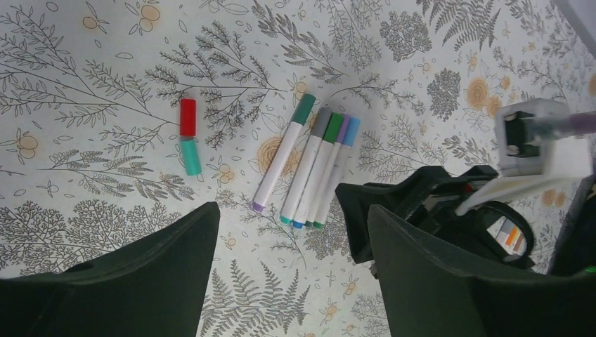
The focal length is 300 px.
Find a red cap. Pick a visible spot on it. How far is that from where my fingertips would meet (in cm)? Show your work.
Where the fingertips would meet: at (295, 210), depth ~ 14.9 cm
Red cap: at (187, 103), depth ~ 24.8 cm
Ahead = object depth - fingertip depth = 24.8 - 14.9 = 9.9 cm
Right of the fingertips ~ -9.0 cm
Down from the fingertips ~ -7.5 cm
Total distance = sqrt(ahead**2 + right**2 + down**2) = sqrt(9.9**2 + (-9.0)**2 + (-7.5)**2) = 15.3 cm
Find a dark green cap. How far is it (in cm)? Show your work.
Position in the image: (307, 102)
Edge pixels: (297, 122), (311, 95)
Size in pixels = sqrt((311 - 297)**2 + (122 - 95)**2) = 30 px
Physical size ~ 2.9 cm
Distance from the camera = focal length * physical size / size in pixels = 300 * 2.9 / 30 = 29.0 cm
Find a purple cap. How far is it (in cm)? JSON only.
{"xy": [344, 115], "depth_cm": 30.7}
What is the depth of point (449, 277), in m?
0.072
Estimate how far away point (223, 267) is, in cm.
29.2
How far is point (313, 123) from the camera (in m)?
0.304
